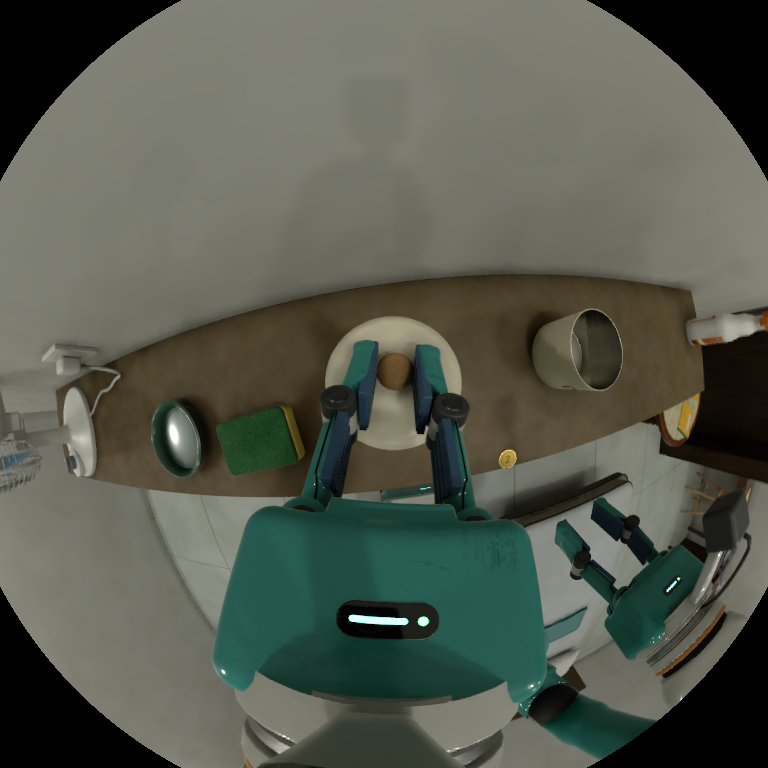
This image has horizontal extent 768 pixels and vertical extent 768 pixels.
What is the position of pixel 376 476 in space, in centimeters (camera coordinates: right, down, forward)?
(-0.9, 10.7, 29.0)

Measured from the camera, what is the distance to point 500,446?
0.287m

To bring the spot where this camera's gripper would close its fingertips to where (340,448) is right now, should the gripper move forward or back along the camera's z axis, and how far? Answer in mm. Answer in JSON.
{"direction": "back", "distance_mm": 50}

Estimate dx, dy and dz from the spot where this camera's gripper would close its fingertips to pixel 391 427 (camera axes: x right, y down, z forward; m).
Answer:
(-0.001, 0.030, 0.019)

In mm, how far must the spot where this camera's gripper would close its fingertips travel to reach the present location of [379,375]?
10

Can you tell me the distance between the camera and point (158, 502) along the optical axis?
4.025 ft

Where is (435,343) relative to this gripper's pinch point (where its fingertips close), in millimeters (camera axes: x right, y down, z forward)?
(28, -22, 30)

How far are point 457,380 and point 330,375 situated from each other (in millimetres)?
81

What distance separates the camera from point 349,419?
0.100 meters

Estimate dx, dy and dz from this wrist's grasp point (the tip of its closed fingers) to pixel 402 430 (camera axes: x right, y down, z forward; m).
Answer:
(0.005, 0.032, 0.019)

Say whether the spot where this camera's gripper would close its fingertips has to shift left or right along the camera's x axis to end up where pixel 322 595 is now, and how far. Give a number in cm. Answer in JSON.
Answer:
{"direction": "left", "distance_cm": 1.8}

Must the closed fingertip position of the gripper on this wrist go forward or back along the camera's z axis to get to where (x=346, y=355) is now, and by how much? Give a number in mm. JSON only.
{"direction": "forward", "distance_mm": 29}

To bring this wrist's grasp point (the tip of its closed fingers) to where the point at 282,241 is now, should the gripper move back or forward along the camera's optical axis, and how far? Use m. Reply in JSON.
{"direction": "forward", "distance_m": 0.026}

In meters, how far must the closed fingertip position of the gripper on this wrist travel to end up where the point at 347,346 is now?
0.047

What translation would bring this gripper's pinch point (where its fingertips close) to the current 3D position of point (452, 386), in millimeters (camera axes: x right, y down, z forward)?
(37, 6, 25)

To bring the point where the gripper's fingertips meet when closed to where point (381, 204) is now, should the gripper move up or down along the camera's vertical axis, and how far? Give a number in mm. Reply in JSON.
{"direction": "up", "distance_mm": 111}

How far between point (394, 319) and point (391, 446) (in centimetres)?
8.3

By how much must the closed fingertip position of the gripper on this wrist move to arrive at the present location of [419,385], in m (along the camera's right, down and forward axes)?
(0.010, 0.005, -0.019)

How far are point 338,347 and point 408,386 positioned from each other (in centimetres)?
5.3

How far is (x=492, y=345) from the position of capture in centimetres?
28.6
